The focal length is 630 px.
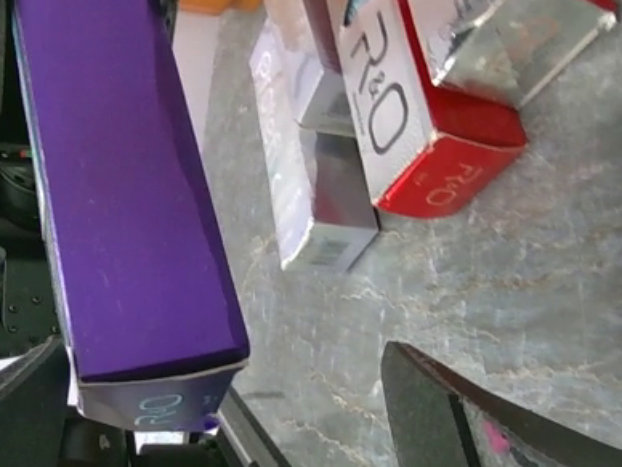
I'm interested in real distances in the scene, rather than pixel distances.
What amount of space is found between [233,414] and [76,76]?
40.0cm

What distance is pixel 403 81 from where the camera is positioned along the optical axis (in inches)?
9.62

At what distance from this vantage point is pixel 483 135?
0.758ft

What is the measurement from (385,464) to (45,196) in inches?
8.81

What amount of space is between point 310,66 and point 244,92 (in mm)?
253

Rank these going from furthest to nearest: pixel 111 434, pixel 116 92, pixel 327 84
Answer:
pixel 111 434
pixel 327 84
pixel 116 92

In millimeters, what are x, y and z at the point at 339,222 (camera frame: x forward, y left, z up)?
(315, -13, 5)

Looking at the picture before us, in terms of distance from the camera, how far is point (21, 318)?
1.087 feet

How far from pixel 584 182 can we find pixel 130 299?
157mm

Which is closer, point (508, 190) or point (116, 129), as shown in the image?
point (116, 129)

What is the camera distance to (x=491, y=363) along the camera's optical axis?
0.24 m

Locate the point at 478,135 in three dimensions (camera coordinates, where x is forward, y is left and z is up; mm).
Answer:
(230, -58, 34)

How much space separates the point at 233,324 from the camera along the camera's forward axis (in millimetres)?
124

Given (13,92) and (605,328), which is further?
(13,92)

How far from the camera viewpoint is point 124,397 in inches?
4.84

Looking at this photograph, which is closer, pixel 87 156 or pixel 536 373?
pixel 87 156

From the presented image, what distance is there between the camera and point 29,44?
0.483 feet

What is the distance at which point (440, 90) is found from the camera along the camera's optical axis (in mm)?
233

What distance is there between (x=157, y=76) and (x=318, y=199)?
0.17 meters

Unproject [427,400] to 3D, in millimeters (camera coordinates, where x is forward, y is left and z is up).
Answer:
(119, -21, -31)

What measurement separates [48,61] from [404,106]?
137mm

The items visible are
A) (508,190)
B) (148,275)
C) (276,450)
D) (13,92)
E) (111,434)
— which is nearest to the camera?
(148,275)

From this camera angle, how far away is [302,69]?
0.32 metres
